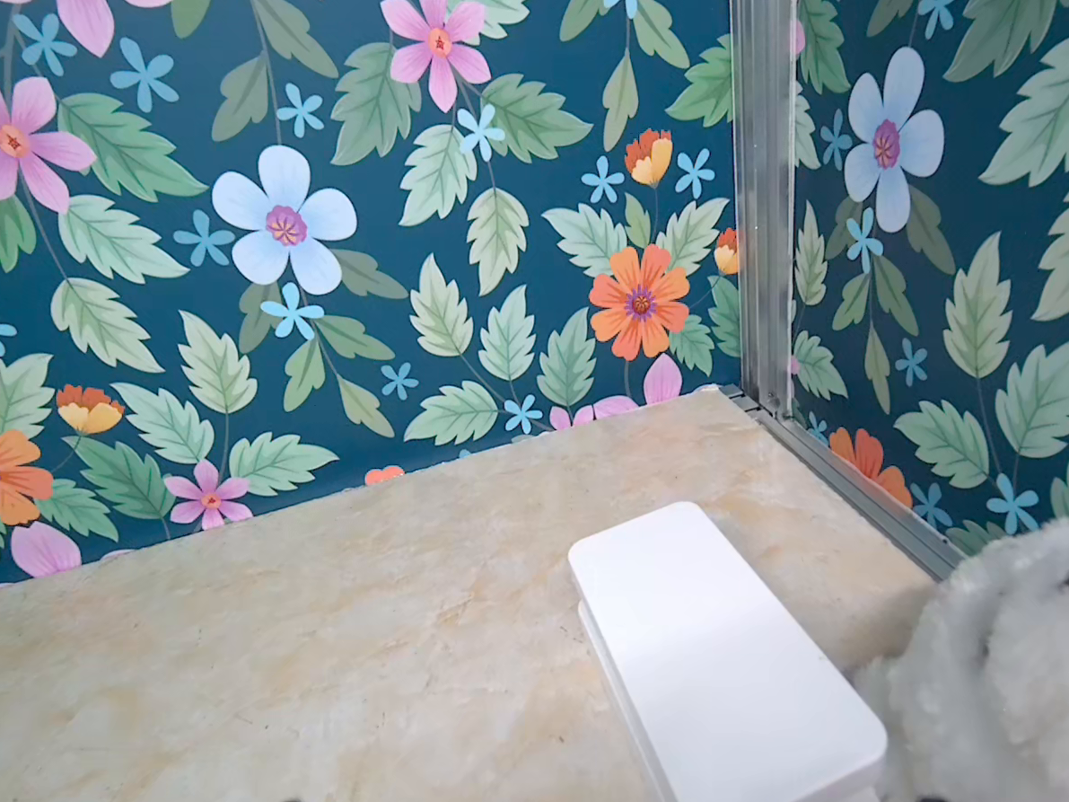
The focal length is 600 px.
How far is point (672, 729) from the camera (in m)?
0.199
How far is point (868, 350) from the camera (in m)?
0.418
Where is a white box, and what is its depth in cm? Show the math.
Position in the image: (757, 733)
Endpoints: (635, 742), (830, 661)
Size in pixels = sqrt((830 - 635)^2 + (742 - 661)^2) = 211 px
Actual size: about 7.2 cm
Distance from the camera = focal length * actual size / size in pixels = 600 * 7.2 / 211 = 20.5 cm
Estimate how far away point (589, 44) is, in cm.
40.9
